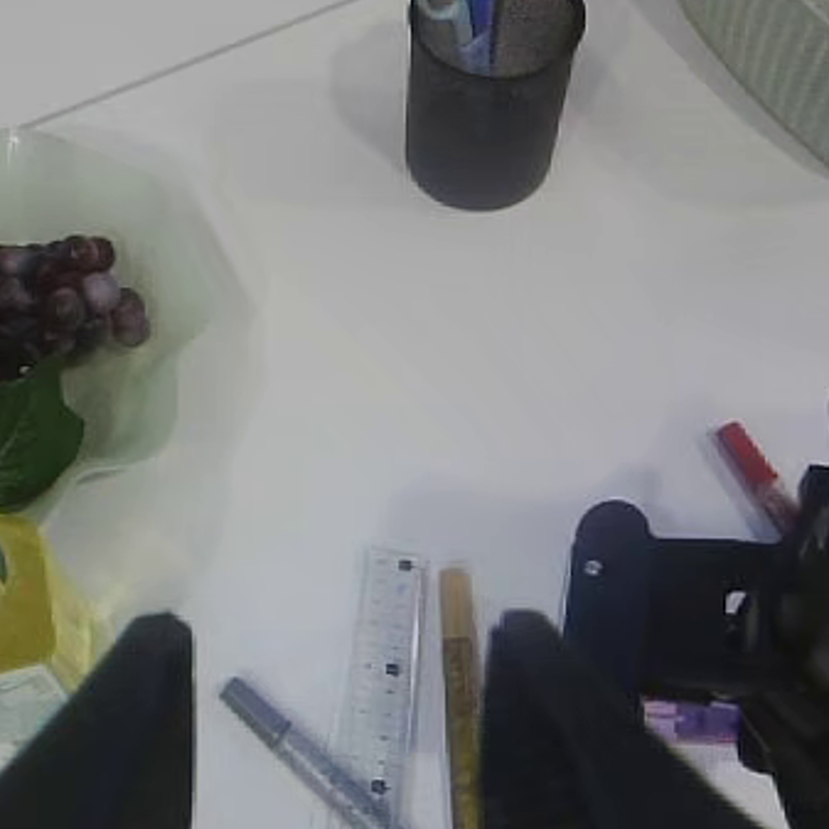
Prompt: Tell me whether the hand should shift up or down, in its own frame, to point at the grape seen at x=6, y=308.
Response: In the tool frame, pointing straight at the grape seen at x=6, y=308 requires the gripper to move down.

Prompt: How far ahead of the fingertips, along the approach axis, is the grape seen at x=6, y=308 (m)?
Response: I'd say 0.410 metres.

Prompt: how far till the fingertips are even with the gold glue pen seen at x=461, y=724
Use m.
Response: The gold glue pen seen at x=461, y=724: 0.327 metres.

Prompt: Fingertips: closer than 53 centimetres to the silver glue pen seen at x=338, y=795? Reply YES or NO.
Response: YES.

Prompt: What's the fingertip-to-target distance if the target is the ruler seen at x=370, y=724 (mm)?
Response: The ruler seen at x=370, y=724 is 415 millimetres away.

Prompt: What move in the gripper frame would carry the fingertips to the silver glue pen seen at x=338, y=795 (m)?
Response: Measured from the fingertips in the tool frame, the silver glue pen seen at x=338, y=795 lies 0.005 metres right, 0.268 metres down and 0.305 metres forward.

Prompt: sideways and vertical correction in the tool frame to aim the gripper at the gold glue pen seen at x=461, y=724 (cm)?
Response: The in-plane displacement from the gripper axis to the gold glue pen seen at x=461, y=724 amounts to 5.8 centimetres right and 24.9 centimetres down.

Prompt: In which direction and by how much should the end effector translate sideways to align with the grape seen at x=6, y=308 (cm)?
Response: Roughly 14.2 centimetres left for the grape seen at x=6, y=308.

